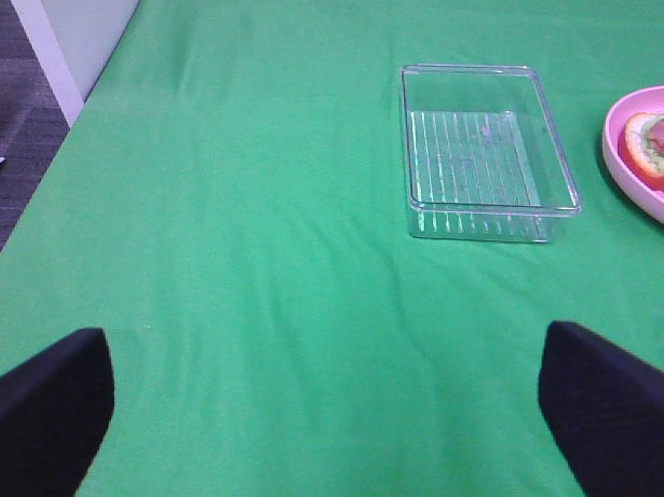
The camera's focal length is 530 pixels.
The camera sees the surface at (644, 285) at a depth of 17.1 in.
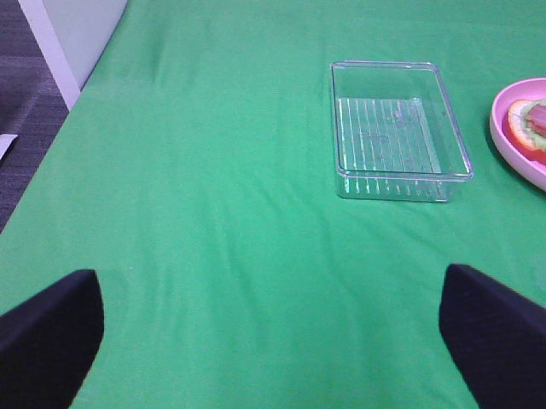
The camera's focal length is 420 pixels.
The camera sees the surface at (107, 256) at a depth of 16.1 in.
